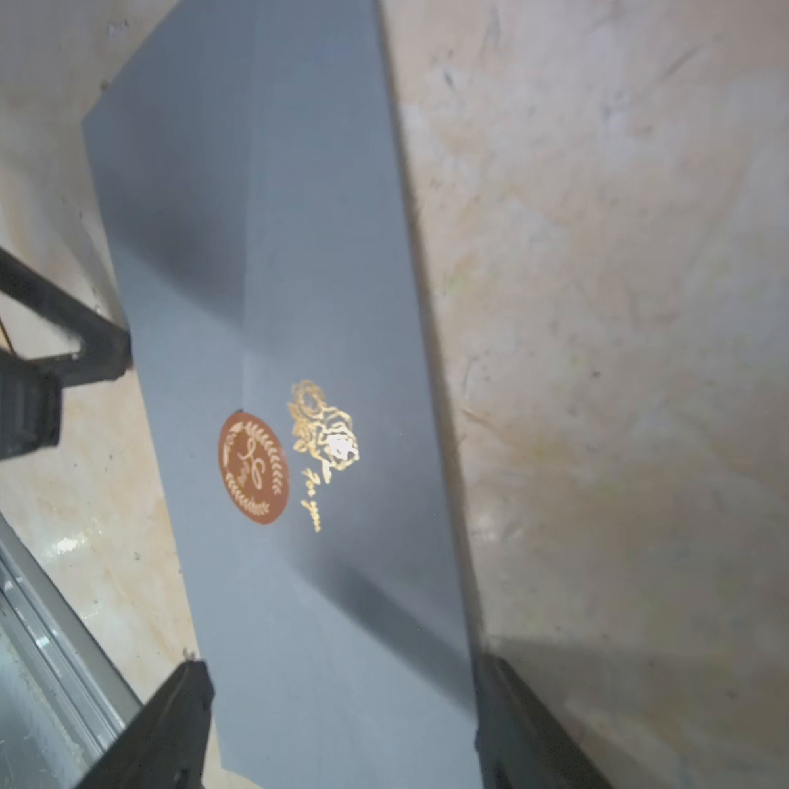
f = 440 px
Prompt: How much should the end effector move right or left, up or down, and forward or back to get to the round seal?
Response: 27 mm left, 25 mm up and 43 mm forward.

